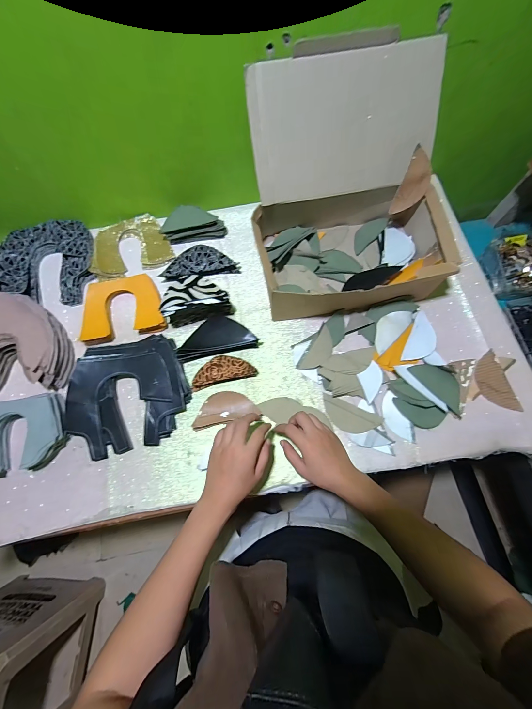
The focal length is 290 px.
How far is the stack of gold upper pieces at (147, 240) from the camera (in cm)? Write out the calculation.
Edges: (90, 270), (171, 247)
Physical size ≈ 18.2 cm
Apparent size = √((171 - 90)² + (270 - 247)²) = 84 px
Depth = focal length × physical size / apparent size = 290 × 18.2 / 84 = 62.8 cm
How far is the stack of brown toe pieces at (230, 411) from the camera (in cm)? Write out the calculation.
Edges: (192, 426), (260, 411)
Physical size ≈ 12.5 cm
Apparent size = √((260 - 192)² + (426 - 411)²) = 70 px
Depth = focal length × physical size / apparent size = 290 × 12.5 / 70 = 51.8 cm
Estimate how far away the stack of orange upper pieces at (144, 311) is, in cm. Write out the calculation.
Edges: (79, 338), (165, 321)
Physical size ≈ 17.4 cm
Apparent size = √((165 - 79)² + (338 - 321)²) = 88 px
Depth = focal length × physical size / apparent size = 290 × 17.4 / 88 = 57.3 cm
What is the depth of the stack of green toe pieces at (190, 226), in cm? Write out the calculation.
Edges: (160, 230), (224, 223)
Physical size ≈ 13.8 cm
Apparent size = √((224 - 160)² + (230 - 223)²) = 64 px
Depth = focal length × physical size / apparent size = 290 × 13.8 / 64 = 62.5 cm
